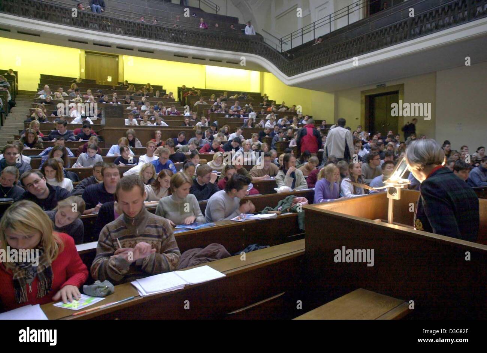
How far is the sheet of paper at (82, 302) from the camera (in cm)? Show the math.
Endpoints: (53, 305), (104, 298)
Real size ≈ 24.9 cm
Size in pixels = sqrt((104 - 53)^2 + (305 - 298)^2) = 51 px
Focal length ≈ 330 px
Distance from the camera = focal length * real size / size in pixels = 330 * 24.9 / 51 = 161.1 cm
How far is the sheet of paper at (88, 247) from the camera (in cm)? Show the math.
Endpoints: (76, 249), (97, 244)
Real size ≈ 14.6 cm
Size in pixels = sqrt((97 - 76)^2 + (249 - 244)^2) = 22 px
Distance from the camera = focal length * real size / size in pixels = 330 * 14.6 / 22 = 219.0 cm
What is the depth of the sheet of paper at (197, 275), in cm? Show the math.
Endpoints: (175, 272), (225, 276)
Real size ≈ 28.7 cm
Size in pixels = sqrt((225 - 175)^2 + (276 - 272)^2) = 50 px
Distance from the camera = focal length * real size / size in pixels = 330 * 28.7 / 50 = 189.4 cm
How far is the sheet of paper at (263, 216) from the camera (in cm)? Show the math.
Endpoints: (250, 217), (277, 215)
Real size ≈ 25.1 cm
Size in pixels = sqrt((277 - 250)^2 + (217 - 215)^2) = 27 px
Distance from the camera = focal length * real size / size in pixels = 330 * 25.1 / 27 = 306.8 cm
